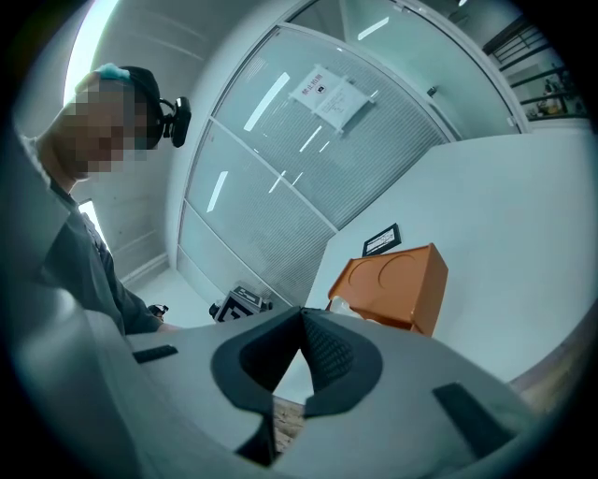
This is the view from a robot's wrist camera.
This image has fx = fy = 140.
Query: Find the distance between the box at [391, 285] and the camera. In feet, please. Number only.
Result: 0.7
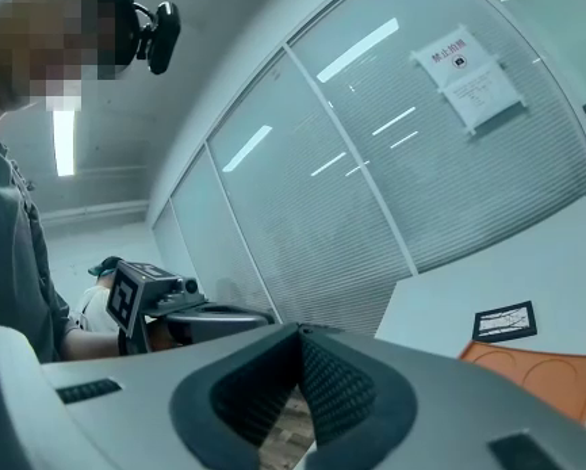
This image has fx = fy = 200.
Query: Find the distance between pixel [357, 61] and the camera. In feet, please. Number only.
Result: 2.8
